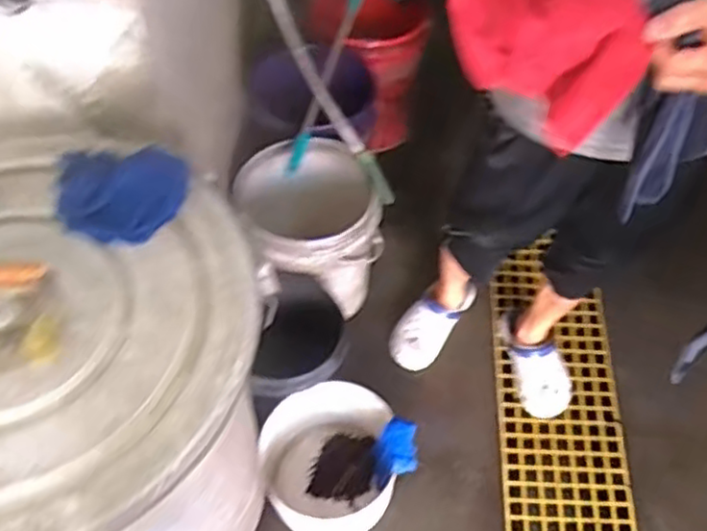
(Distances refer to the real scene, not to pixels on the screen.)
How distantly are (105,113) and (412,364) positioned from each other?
33.76 inches

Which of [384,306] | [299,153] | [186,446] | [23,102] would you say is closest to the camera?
[186,446]

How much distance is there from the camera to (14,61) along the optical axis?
1.078m

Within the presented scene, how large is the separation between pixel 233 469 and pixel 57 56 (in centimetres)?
69.6

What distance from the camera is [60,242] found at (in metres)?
0.968

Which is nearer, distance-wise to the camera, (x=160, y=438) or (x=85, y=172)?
(x=160, y=438)

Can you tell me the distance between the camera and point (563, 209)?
43.77 inches

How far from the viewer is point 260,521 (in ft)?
4.656

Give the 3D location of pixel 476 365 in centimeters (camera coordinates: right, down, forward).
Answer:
(30.3, 24.5, 166.8)

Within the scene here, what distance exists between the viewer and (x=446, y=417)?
159.3 cm

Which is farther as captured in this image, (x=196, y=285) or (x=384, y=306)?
(x=384, y=306)

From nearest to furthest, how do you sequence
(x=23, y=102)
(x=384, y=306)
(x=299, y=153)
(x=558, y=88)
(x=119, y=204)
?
(x=558, y=88) → (x=119, y=204) → (x=23, y=102) → (x=299, y=153) → (x=384, y=306)

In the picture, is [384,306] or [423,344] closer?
[423,344]

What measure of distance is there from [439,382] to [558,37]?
109.4 centimetres

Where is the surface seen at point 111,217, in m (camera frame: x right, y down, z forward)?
(-0.331, -0.063, 0.978)

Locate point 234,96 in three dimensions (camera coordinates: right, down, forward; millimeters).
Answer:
(-257, -362, 1568)

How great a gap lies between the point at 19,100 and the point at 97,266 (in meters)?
0.363

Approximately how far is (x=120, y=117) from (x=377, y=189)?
1.756ft

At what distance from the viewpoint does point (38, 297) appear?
2.992 ft

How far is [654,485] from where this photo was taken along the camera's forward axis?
1.568 meters

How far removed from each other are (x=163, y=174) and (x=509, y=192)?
1.710 ft

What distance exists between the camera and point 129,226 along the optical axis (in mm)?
964

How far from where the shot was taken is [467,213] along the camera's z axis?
46.81 inches
